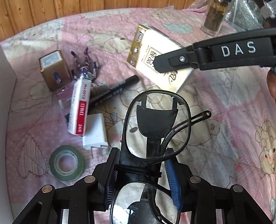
Let me know the depth of the black marker located at (115,92). (in millimetres) Format: JSON Answer: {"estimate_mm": 223}
Which is the more faraway one, pixel (63,75) or pixel (124,223)? Format: JSON Answer: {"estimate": "pixel (63,75)"}
What's the range from the camera to the white charger plug located at (95,135)? (in millimetres) Format: JSON Answer: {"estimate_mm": 172}
Report the depth value at the green tape roll located at (68,163). (in millimetres) Format: JSON Answer: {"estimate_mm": 165}
Can you tell how far pixel (24,73) is from the camera? (in millimetres) Format: JSON Answer: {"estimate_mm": 244}
Let me know the depth of pixel (153,73). (in millimetres) Format: JSON Answer: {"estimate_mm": 154}
i need the depth for pixel (104,18)
(in millimetres) Format: JSON Answer: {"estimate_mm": 393}
Pick the nearer of pixel (70,52) and pixel (41,106). Format: JSON Answer: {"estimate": "pixel (41,106)"}
